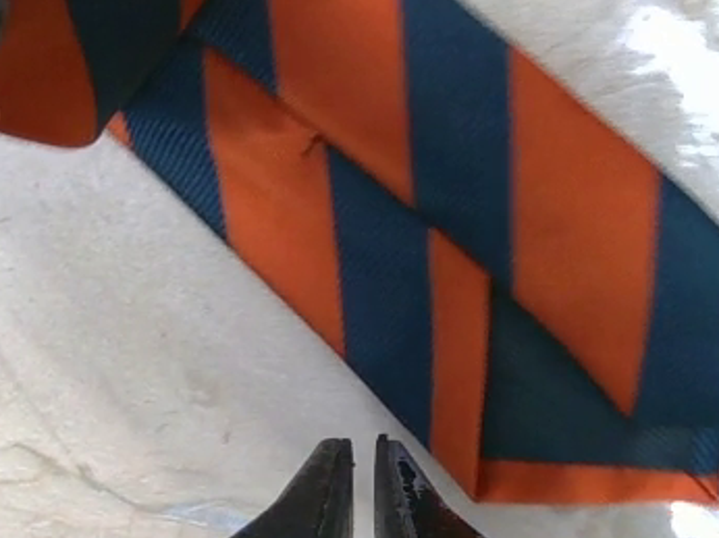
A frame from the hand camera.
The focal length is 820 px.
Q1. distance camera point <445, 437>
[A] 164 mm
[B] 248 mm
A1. A

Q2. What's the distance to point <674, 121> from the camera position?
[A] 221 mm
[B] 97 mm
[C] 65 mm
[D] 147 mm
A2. D

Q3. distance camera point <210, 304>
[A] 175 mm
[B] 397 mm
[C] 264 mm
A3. A

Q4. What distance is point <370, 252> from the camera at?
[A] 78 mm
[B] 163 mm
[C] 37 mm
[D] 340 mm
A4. B

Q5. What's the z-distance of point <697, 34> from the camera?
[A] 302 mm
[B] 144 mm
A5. B

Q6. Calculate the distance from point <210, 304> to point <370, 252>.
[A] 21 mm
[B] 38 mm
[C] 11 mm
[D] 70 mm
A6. B

